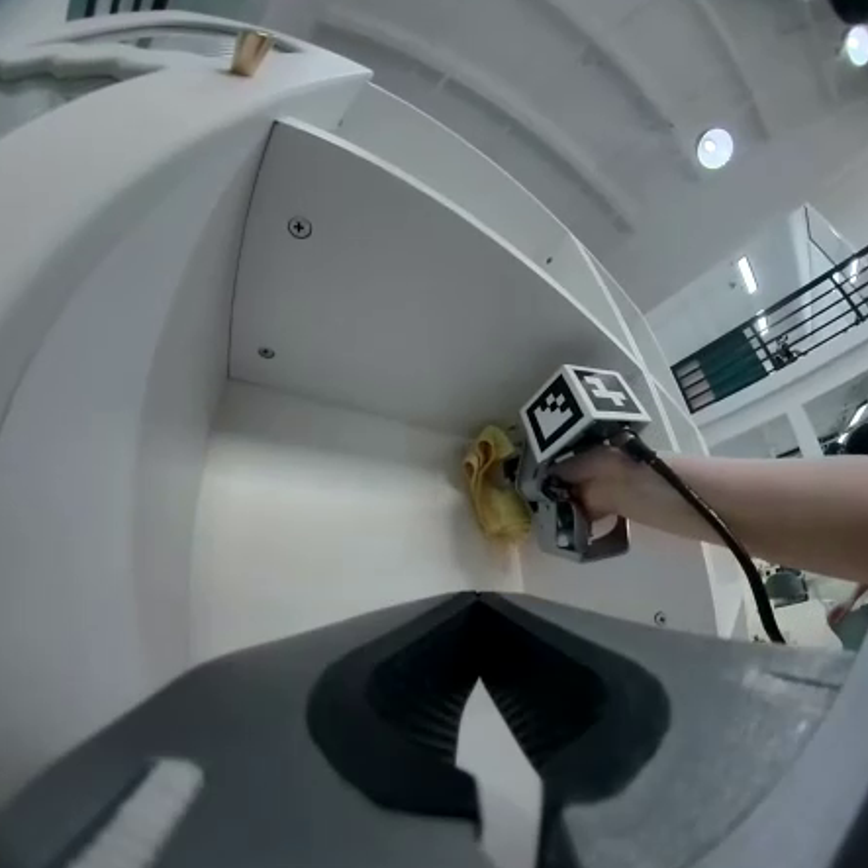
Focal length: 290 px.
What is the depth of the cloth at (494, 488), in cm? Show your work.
Physical size ≈ 16.0 cm
Endpoints: (480, 429), (509, 547)
Size in the image = √((509 − 480)² + (547 − 429)²) = 122 px
Distance = focal length × physical size ÷ size in the image = 290 × 16.0 ÷ 122 = 38.0 cm
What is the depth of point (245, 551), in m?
0.210
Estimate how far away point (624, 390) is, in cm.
24.2
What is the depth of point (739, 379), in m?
2.872
